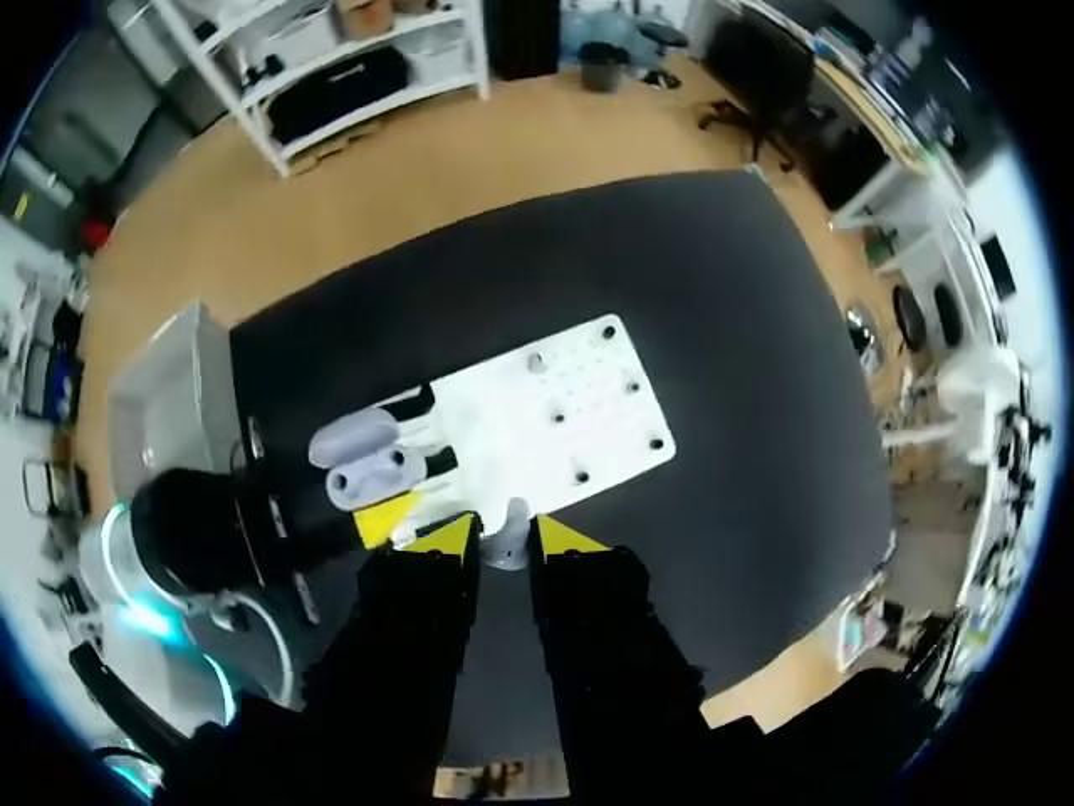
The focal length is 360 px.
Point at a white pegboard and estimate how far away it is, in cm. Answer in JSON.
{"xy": [554, 420], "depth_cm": 33.5}
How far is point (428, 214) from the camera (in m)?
1.261
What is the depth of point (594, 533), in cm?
32.3
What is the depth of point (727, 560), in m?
0.309
